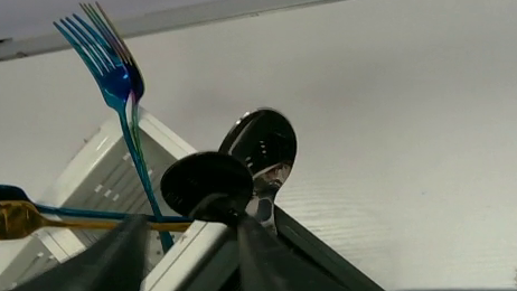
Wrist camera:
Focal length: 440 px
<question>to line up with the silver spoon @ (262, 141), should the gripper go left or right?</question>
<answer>right</answer>
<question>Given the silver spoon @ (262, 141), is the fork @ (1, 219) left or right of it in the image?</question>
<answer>left</answer>
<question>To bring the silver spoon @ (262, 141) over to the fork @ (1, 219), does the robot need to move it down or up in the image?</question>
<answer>down</answer>
